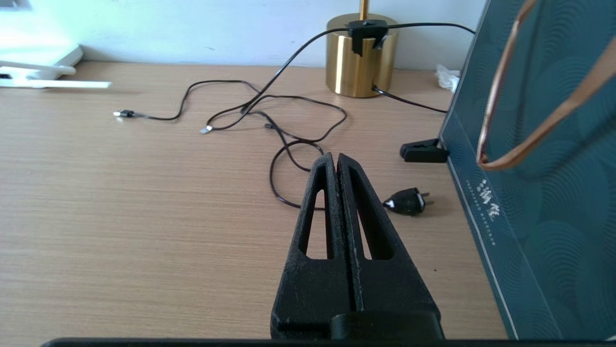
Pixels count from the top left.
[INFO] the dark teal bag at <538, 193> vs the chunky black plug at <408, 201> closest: dark teal bag
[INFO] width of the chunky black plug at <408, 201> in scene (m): 0.041
